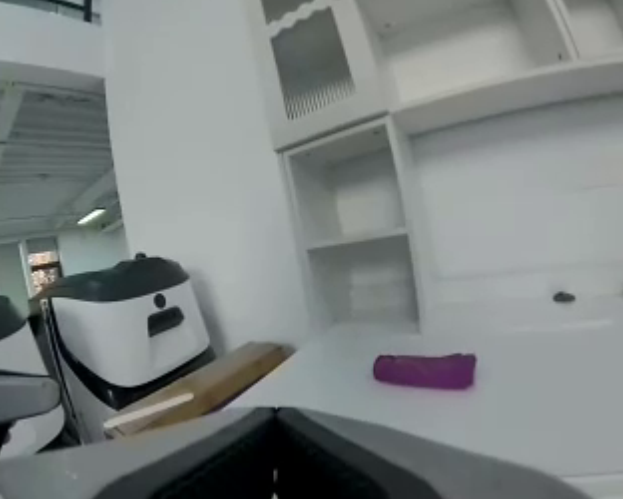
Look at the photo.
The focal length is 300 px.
Depth of the point at (x=262, y=334) from the viewer? No need to be exact.

approx. 113 centimeters

What distance is there between the point at (x=248, y=236) and the point at (x=244, y=230)? No need to be exact.

approx. 3 centimeters

Assess if the point at (x=248, y=236) is at a larger distance from the camera than the point at (x=440, y=134). Write 1 for yes and 0 for no.

1

What's the difference between how far the point at (x=88, y=62) is and how far the point at (x=462, y=66) is from the camera? No need to be exact.

approx. 74 centimeters

